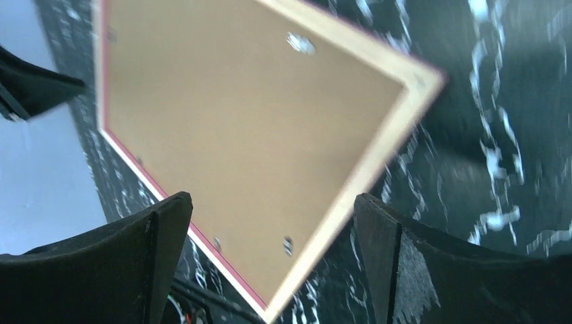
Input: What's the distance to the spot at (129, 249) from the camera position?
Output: about 9.0 centimetres
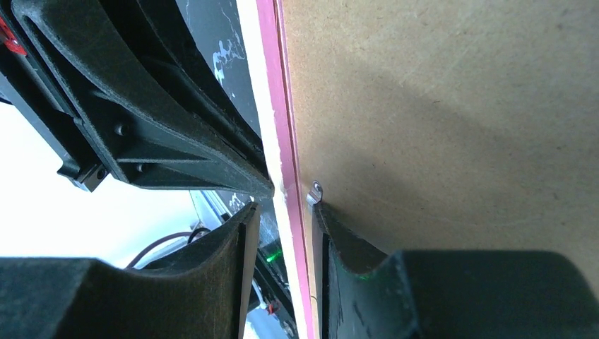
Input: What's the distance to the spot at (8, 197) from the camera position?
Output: about 44.0 centimetres
